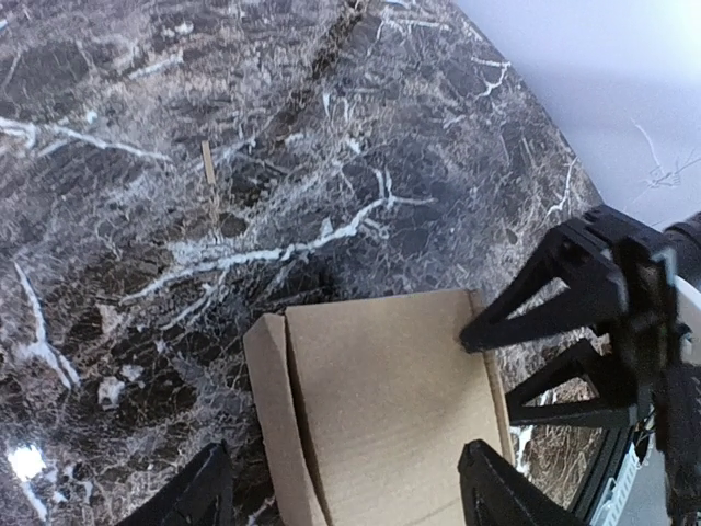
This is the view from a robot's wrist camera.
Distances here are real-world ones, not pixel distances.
The distance of the spot at pixel (266, 413) from the spot at pixel (436, 464) is about 0.08 m.
The photo places the spot at pixel (266, 413) at a depth of 0.16 m.
Along the camera's viewing axis, the spot at pixel (600, 119) is 0.46 m out.
Of the two, the spot at pixel (124, 260) and the spot at pixel (329, 213), the farther is the spot at pixel (329, 213).
The range from the camera to the spot at pixel (436, 464) is 0.15 m.
Of the spot at pixel (173, 378) and the spot at pixel (583, 477), the camera is closer to the spot at pixel (173, 378).
